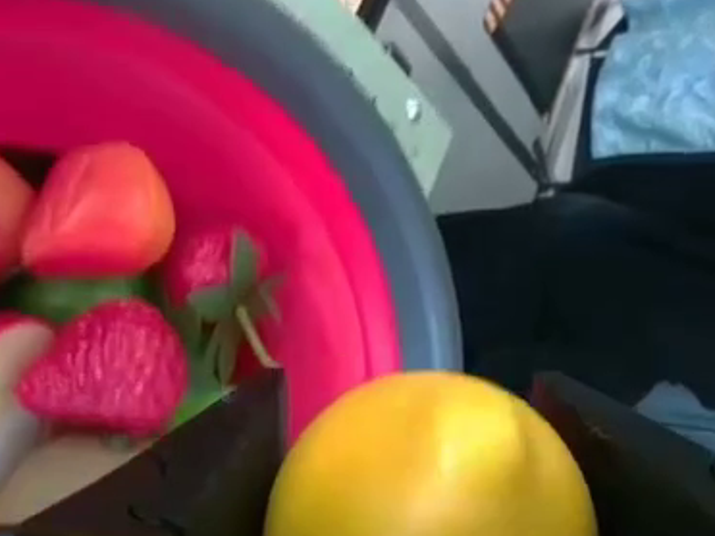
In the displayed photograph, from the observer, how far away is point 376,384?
0.269 feet

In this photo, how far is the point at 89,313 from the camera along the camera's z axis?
14.4 centimetres

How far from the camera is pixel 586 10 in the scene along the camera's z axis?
2.490 metres

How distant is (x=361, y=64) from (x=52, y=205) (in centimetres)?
15.9

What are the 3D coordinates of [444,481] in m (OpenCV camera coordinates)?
(0.010, 0.024, 0.068)

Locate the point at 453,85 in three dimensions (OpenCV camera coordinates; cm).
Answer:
(29.5, -55.7, 194.7)

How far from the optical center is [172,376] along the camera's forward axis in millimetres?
150

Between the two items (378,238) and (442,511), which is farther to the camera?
(378,238)

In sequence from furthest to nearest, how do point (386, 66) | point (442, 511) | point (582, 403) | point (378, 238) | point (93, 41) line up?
point (386, 66), point (378, 238), point (93, 41), point (582, 403), point (442, 511)

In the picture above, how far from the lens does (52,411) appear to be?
0.452 ft

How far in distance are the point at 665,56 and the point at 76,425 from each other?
2409 mm

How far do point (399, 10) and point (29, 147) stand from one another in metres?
1.761

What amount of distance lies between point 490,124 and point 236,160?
2045mm

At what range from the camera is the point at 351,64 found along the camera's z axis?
0.857 feet

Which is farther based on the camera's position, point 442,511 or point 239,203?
point 239,203

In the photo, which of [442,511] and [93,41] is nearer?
[442,511]

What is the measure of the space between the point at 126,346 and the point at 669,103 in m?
2.272

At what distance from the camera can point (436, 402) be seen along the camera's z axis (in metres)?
0.076

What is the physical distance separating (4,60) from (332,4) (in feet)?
0.498

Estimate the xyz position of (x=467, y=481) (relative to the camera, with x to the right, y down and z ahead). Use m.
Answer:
(0.012, 0.024, 0.068)

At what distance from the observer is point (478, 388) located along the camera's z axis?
8.0cm

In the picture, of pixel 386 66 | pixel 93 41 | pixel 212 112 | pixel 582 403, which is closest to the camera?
pixel 582 403

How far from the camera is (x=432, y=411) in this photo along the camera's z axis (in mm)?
74
